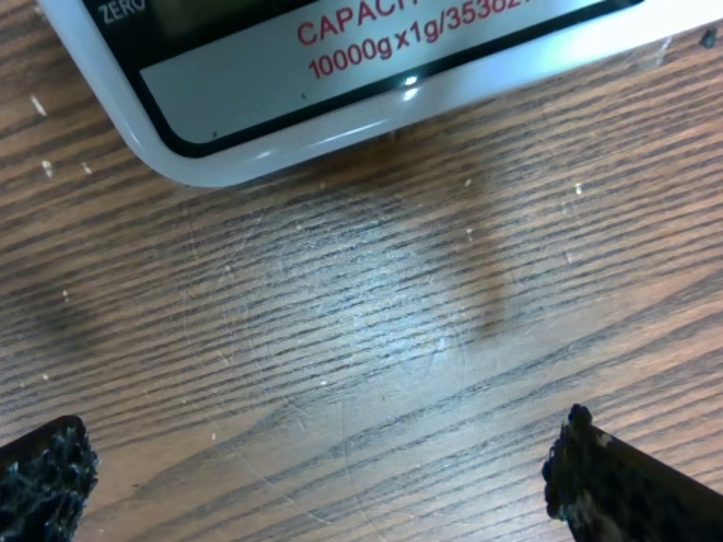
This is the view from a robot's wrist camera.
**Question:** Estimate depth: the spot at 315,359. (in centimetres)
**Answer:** about 11.2 centimetres

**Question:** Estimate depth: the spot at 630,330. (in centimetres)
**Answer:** about 11.8 centimetres

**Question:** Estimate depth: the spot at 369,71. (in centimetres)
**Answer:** about 6.7 centimetres

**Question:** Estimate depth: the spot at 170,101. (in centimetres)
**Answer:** about 6.5 centimetres

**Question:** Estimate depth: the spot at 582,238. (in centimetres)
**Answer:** about 10.3 centimetres

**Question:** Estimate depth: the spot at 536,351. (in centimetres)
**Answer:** about 11.8 centimetres

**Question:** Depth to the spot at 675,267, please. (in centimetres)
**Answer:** about 10.9 centimetres

